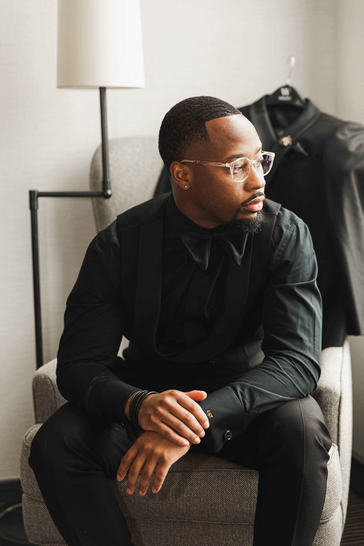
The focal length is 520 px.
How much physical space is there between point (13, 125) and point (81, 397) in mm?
1104

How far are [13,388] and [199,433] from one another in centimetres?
115

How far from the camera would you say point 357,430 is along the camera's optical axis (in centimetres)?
187

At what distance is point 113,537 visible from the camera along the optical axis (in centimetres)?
109

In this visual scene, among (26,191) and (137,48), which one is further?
(26,191)

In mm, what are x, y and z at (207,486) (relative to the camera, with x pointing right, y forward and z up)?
(56, 1126, -466)

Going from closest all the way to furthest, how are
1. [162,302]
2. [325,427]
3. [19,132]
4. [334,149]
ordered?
[325,427] < [162,302] < [334,149] < [19,132]

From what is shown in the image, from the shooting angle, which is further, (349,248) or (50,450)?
(349,248)

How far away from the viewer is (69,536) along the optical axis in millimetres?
1110

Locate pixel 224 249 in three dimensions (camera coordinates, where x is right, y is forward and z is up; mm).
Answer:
(103, 1264, 57)

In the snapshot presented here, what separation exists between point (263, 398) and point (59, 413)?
0.47 m

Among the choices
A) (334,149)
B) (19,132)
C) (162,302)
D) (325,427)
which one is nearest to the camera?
(325,427)

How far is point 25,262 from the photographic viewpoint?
6.31ft

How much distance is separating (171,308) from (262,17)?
4.21 feet

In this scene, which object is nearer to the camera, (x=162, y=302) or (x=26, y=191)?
(x=162, y=302)

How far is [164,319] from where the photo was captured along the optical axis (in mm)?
1315

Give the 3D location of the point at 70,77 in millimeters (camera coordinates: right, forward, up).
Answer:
(-333, 1542, 584)

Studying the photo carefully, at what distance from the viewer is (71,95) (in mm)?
1876

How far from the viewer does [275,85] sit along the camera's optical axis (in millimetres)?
2020

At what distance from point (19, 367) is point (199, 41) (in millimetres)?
1402

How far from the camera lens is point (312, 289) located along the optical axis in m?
1.23

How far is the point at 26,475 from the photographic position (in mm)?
1229

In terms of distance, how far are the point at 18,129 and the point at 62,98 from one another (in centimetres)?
19
